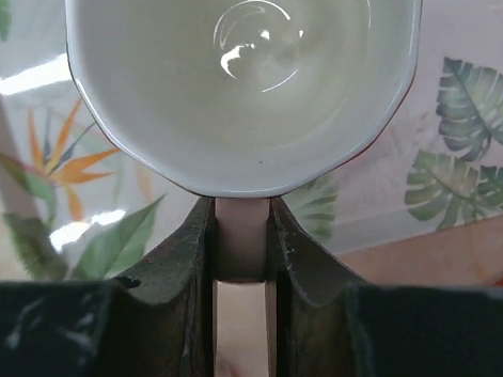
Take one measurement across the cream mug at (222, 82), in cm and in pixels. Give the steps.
Real size ≈ 7.7 cm
Endpoints: (75, 82), (410, 82)
Size in pixels = 410 − 75 = 335 px
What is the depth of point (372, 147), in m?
0.24
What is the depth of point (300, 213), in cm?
24.5
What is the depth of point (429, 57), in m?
0.23
